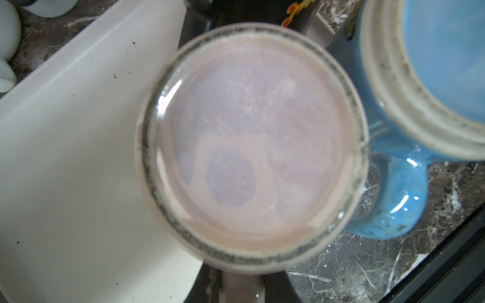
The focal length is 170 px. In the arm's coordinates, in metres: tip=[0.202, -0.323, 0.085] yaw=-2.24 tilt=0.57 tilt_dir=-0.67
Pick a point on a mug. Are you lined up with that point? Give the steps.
Mug: at (408, 47)
Where the gripper would land: (238, 215)
Error right in the image ≈ 0.058 m
Error up in the image ≈ 0.079 m
Image right, in the arm's axes = (cos(yaw), sin(yaw)) = (cos(-2.24), sin(-2.24)) = (-0.620, -0.784)
Image up, in the arm's axes = (-sin(yaw), cos(yaw)) = (0.784, -0.620)
Move = error right × image right + error up × image up = 0.058 × (-0.620, -0.784) + 0.079 × (0.784, -0.620) = (0.026, -0.094) m
Goal = tip + move = (0.202, -0.323) + (0.026, -0.094) = (0.228, -0.417) m
Distance to move = √(0.026² + (-0.094)²) = 0.098 m
Lined up (within 0.02 m)? 0.098 ≥ 0.02, so no
